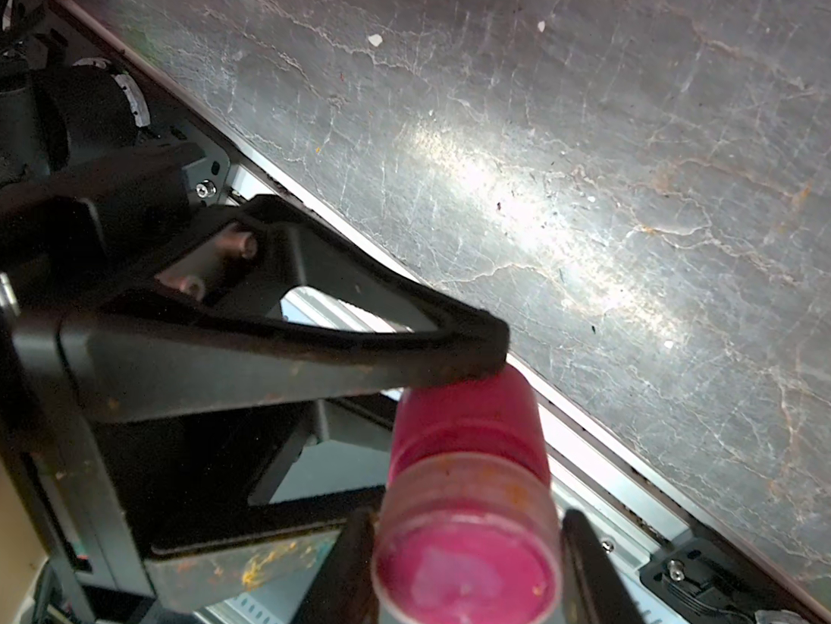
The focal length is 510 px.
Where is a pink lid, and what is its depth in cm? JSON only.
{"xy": [468, 543], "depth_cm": 8.3}
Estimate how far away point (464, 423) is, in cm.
9.8
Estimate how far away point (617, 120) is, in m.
0.286
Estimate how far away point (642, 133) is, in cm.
28.4
